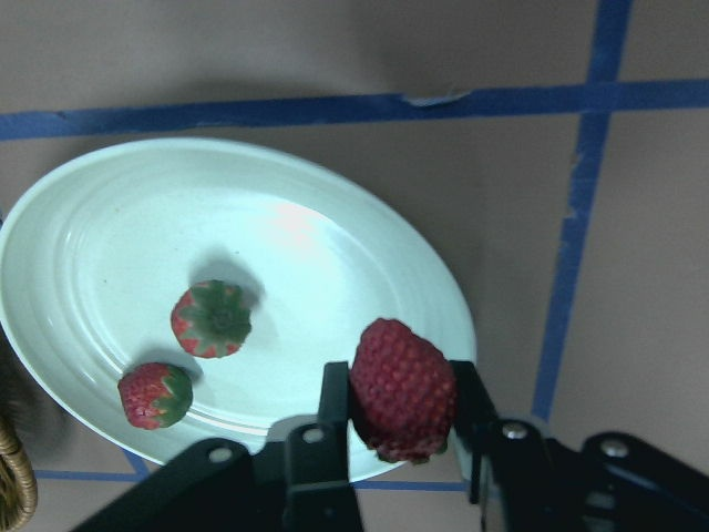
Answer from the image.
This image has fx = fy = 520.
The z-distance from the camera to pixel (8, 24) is 167 mm.
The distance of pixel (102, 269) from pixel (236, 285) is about 57 mm.
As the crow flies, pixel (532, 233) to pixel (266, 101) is 109 mm.
